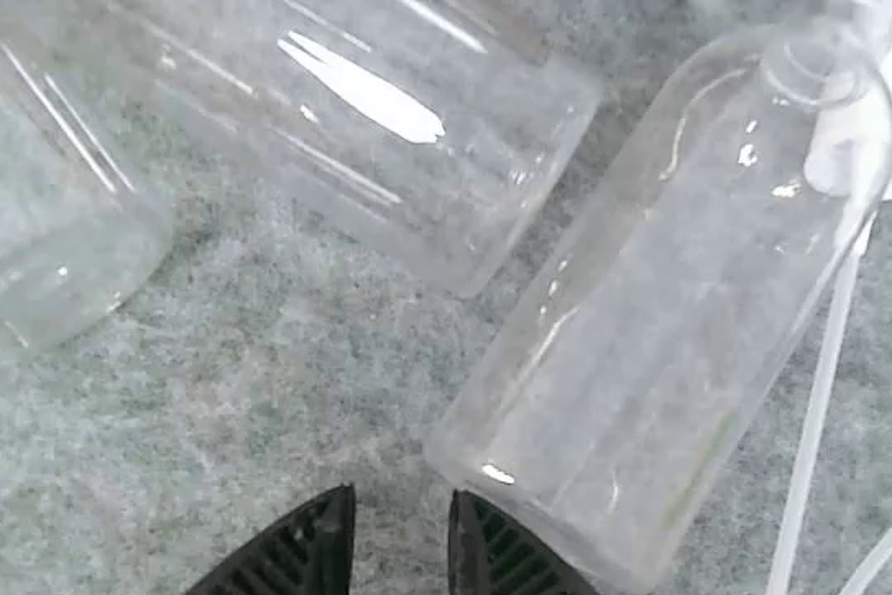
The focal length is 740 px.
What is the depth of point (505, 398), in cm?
13.9
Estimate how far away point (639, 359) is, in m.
0.142
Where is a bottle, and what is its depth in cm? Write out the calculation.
Pixel: (610, 401)
Endpoints: (583, 212), (791, 348)
Span in pixels = √((791 − 583)² + (348 − 212)²) = 249 px
Real span ≈ 4.9 cm
Distance = focal length × real span ÷ span in pixels = 740 × 4.9 ÷ 249 = 14.6 cm
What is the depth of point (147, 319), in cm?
13.3
